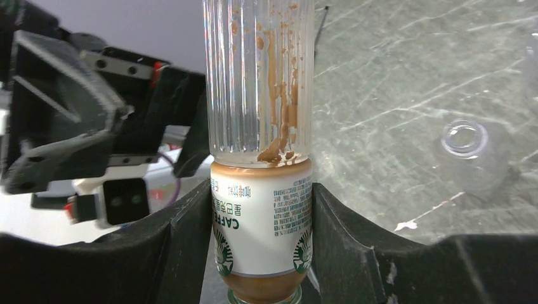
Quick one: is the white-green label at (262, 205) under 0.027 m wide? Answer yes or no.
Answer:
no
